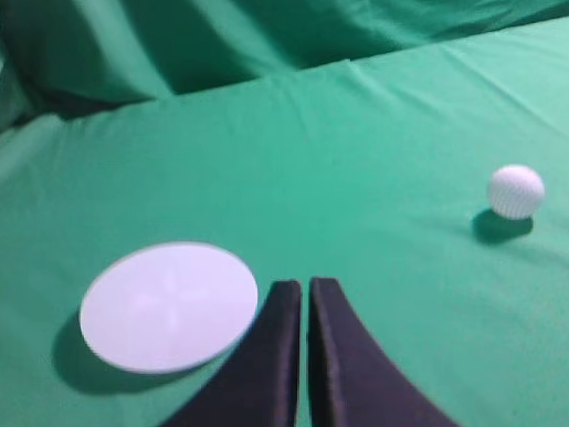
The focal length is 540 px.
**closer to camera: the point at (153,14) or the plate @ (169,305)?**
It looks like the plate @ (169,305) is nearer.

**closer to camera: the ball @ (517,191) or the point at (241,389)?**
It looks like the point at (241,389) is nearer.

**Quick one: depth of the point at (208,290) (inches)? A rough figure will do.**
It's 15 inches away.

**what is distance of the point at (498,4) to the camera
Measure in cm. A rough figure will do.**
Looks like 76 centimetres.

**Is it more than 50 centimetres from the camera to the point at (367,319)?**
No

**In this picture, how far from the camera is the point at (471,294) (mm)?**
The camera is 358 millimetres from the point at (471,294).

